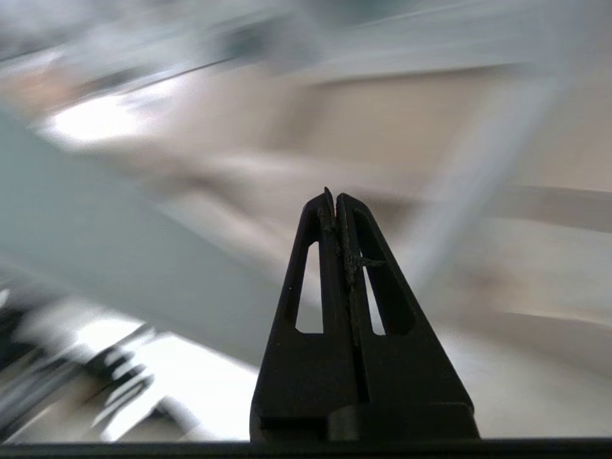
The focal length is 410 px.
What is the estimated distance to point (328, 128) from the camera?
0.66m

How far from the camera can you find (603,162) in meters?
0.37

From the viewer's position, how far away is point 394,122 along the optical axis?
0.58 meters

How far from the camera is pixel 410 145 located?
0.54 meters

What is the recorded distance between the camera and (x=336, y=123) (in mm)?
653

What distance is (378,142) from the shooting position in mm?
581
